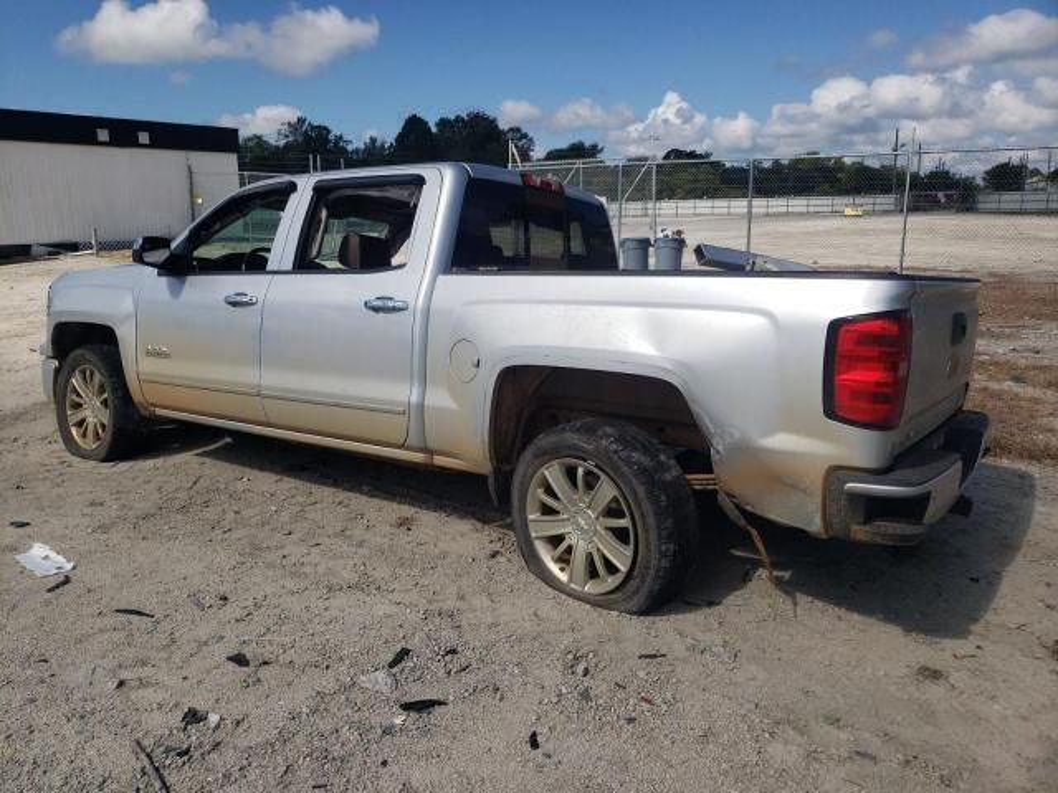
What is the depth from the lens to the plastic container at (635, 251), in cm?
608.2
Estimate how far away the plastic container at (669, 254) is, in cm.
616.8
